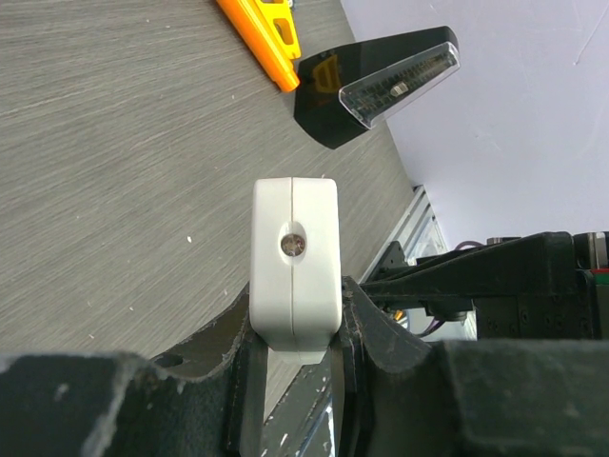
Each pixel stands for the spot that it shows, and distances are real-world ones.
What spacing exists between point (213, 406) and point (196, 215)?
34.0cm

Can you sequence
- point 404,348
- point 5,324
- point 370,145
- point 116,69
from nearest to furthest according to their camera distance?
point 404,348 < point 5,324 < point 116,69 < point 370,145

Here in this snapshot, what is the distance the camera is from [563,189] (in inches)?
28.05

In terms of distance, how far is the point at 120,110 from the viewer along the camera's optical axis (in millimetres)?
340

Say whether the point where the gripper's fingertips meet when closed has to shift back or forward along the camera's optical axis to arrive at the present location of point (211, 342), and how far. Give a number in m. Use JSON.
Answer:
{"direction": "back", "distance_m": 0.065}

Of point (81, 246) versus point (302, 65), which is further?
point (302, 65)

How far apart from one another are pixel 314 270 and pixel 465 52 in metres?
0.721

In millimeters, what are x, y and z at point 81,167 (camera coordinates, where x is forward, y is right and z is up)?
(307, -165, 46)

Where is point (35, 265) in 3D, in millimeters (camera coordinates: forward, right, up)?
(272, -177, -24)

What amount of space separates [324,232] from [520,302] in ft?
0.414

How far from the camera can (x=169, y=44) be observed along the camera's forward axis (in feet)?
1.290

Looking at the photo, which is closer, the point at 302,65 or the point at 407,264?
the point at 302,65

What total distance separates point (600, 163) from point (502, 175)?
0.151 metres

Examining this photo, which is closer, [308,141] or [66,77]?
[66,77]

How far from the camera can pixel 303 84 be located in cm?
54.6

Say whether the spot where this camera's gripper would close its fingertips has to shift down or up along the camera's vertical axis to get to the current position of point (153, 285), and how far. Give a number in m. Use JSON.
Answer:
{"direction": "down", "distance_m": 0.027}

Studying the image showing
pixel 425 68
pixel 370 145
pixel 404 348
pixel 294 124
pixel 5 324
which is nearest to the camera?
pixel 404 348

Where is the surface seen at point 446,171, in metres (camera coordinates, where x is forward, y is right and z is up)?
(0.797, 0.279, 0.111)

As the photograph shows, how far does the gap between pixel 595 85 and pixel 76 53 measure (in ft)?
2.305

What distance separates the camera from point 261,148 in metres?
0.471

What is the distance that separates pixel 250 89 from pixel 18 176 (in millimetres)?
271

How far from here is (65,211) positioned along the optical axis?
29.2 centimetres

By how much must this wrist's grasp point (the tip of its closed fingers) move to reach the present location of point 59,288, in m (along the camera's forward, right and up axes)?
(0.131, -0.166, -0.022)

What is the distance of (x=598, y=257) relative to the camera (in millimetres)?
145

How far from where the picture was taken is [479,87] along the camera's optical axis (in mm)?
699

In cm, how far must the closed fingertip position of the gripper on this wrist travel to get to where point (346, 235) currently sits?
43.8

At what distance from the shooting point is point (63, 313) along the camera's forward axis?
0.279 meters
